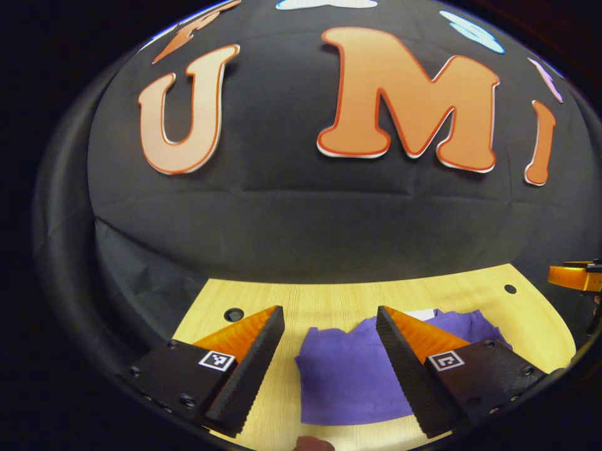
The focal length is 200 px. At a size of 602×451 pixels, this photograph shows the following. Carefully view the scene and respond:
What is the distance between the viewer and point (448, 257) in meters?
0.47

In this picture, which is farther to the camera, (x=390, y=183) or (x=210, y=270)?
(x=210, y=270)

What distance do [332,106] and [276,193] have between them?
222 millimetres

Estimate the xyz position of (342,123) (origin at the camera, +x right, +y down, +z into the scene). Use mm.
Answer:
(66, -202, 303)

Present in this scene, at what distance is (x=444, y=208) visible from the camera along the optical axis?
0.38 meters

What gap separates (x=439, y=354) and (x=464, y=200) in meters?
0.47

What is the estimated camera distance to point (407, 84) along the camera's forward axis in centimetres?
22.6

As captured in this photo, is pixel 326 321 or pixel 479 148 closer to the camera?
pixel 479 148

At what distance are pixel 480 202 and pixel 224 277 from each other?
2.541ft

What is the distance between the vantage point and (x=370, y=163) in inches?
13.56

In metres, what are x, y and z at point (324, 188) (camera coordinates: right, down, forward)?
(0.046, -0.083, 0.393)

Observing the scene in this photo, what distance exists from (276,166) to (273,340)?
336 millimetres

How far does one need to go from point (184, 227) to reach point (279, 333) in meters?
0.46

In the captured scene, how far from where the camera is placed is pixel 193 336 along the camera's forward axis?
38.5cm

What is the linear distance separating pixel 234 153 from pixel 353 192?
0.26m

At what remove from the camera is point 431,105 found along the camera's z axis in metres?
0.24

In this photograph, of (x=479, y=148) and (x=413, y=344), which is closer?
(x=413, y=344)

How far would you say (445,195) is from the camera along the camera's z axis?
1.181ft

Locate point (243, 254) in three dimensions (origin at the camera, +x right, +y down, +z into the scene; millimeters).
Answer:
(-156, 88, 522)

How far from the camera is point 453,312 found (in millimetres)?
359

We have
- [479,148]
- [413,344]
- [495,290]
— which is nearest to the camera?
[413,344]

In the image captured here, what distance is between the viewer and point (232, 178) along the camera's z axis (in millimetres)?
389

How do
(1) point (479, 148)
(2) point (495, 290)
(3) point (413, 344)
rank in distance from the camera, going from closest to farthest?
(3) point (413, 344) → (1) point (479, 148) → (2) point (495, 290)
